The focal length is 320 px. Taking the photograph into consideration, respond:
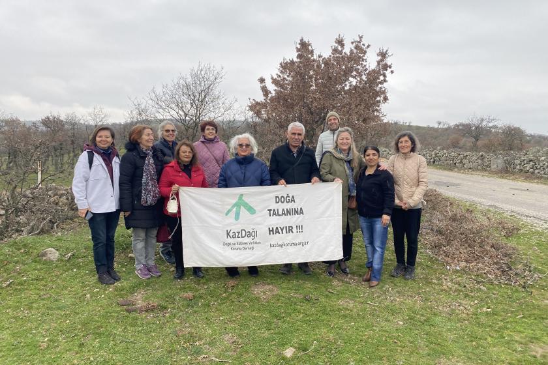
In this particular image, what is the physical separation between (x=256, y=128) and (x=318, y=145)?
915 cm

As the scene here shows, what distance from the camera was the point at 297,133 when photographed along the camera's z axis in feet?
16.0

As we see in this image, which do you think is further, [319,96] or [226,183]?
[319,96]

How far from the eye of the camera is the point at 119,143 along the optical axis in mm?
33281

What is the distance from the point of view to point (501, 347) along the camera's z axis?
3598 mm

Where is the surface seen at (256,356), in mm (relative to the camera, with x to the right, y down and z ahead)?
(-187, 1818, 3363)

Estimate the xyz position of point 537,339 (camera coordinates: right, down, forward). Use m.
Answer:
(3.02, 1.81, 3.71)

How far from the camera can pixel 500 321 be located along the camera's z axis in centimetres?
411

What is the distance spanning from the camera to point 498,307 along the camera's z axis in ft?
14.5

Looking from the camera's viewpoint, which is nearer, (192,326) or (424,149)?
(192,326)

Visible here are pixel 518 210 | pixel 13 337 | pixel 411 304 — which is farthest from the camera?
pixel 518 210

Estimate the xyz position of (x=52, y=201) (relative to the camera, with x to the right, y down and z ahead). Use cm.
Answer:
(-759, 66, 1106)

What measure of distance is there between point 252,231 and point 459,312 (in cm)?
307

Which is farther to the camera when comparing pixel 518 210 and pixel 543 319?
pixel 518 210

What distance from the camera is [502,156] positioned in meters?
20.7

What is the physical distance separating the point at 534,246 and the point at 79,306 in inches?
329

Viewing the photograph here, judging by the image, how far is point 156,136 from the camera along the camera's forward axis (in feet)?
20.1

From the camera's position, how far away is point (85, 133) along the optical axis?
3120 centimetres

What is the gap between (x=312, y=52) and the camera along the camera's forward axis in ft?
35.5

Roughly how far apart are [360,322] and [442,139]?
53845 millimetres

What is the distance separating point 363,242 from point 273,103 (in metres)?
5.57

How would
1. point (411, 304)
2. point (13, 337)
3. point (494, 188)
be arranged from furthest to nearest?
point (494, 188) → point (411, 304) → point (13, 337)

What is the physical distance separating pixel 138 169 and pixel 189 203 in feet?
2.86
